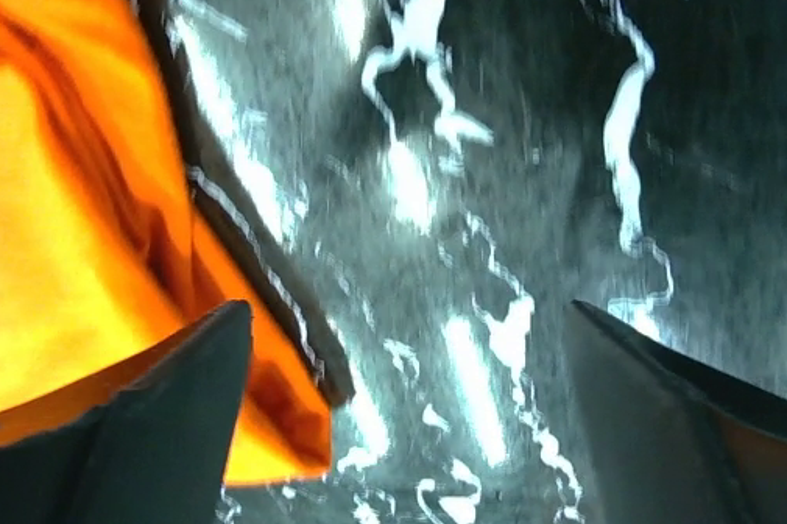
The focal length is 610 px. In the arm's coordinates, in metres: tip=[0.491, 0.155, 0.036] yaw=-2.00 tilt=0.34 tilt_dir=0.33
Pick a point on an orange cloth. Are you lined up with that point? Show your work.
Orange cloth: at (61, 251)
Where the gripper would land: (428, 253)
Offset right in the picture ≈ -0.091 m
Offset up in the picture ≈ 0.007 m
Picture right, in the arm's axes = (cos(yaw), sin(yaw)) = (cos(-2.00), sin(-2.00)) = (-0.416, -0.909)
Picture up, in the arm's axes = (-sin(yaw), cos(yaw)) = (0.909, -0.416)
Move = offset right × picture right + offset up × picture up = -0.091 × (-0.416, -0.909) + 0.007 × (0.909, -0.416) = (0.044, 0.080) m
Target = tip + move = (0.491, 0.155) + (0.044, 0.080) = (0.535, 0.235) m
Length of the move = √(0.044² + 0.080²) = 0.091 m
Lined up (within 0.02 m)? 0.091 ≥ 0.02, so no
